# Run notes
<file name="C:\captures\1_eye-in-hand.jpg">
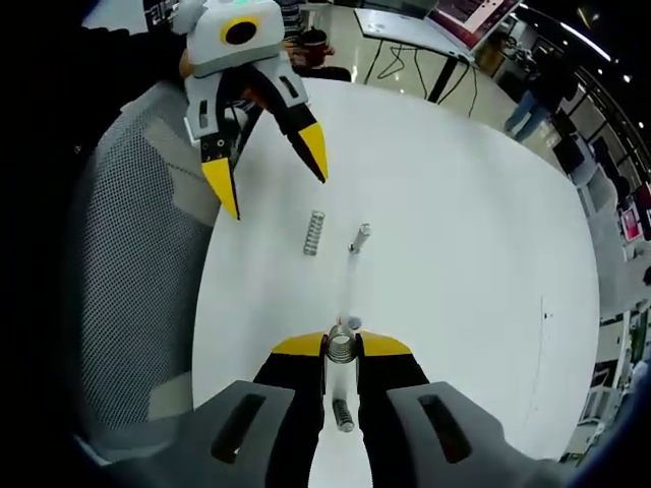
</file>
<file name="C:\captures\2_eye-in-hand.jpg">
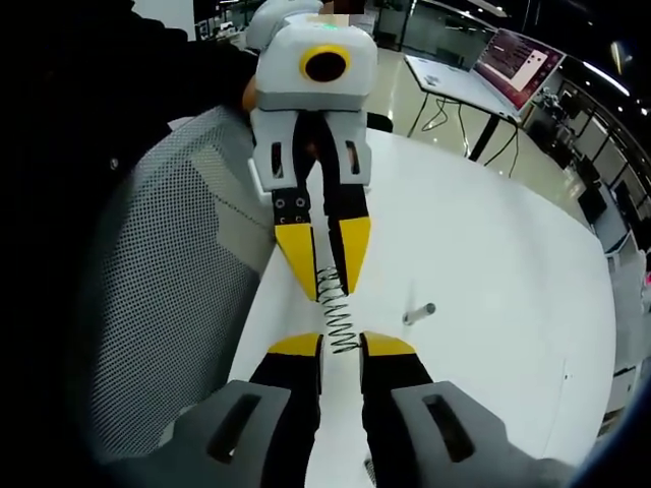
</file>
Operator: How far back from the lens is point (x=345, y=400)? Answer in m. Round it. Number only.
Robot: 0.18
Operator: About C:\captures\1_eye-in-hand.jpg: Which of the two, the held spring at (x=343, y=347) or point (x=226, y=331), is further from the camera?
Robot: point (x=226, y=331)
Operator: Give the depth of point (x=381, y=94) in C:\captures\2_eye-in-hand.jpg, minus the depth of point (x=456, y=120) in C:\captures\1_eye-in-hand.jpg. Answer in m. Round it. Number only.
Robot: 1.69
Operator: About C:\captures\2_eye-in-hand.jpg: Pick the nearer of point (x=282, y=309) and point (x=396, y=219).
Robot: point (x=282, y=309)
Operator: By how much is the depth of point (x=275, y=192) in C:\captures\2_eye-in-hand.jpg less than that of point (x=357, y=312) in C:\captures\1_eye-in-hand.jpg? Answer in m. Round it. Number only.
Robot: 0.11
